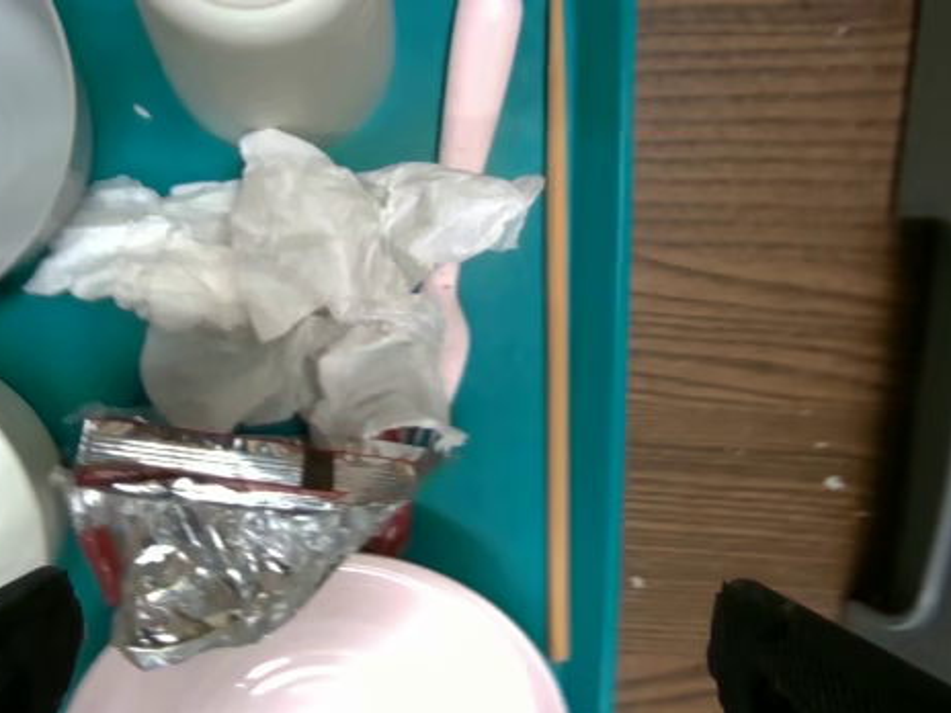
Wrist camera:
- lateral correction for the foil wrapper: left
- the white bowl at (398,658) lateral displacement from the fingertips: 0.1 centimetres right
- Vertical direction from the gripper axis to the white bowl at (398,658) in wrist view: down
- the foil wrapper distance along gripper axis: 8.0 centimetres
